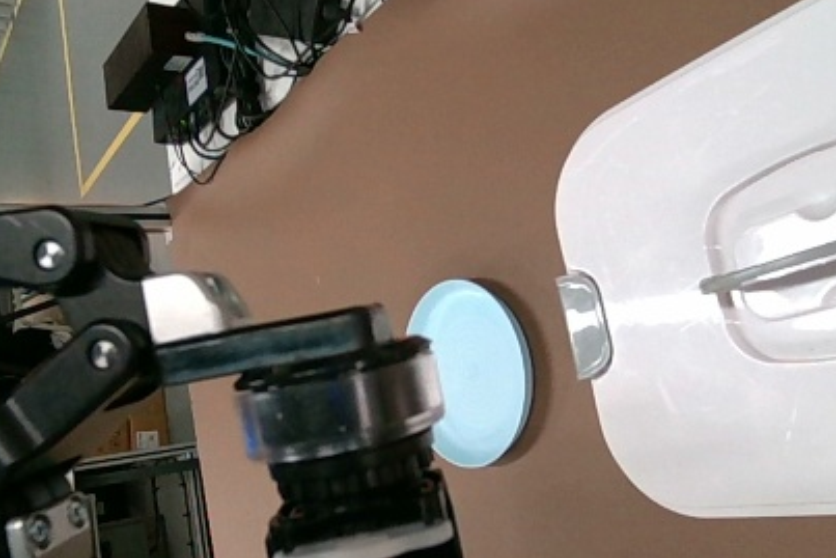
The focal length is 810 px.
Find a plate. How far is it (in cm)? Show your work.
Location: (480, 345)
Opposite edges: (456, 281), (495, 461)
Apparent size = sqrt((495 - 456)^2 + (461 - 281)^2) = 184 px
Physical size ≈ 17.7 cm
Distance from the camera = focal length * physical size / apparent size = 810 * 17.7 / 184 = 77.9 cm
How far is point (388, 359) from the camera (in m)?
0.131
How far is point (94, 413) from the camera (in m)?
0.138
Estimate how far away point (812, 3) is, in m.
0.385
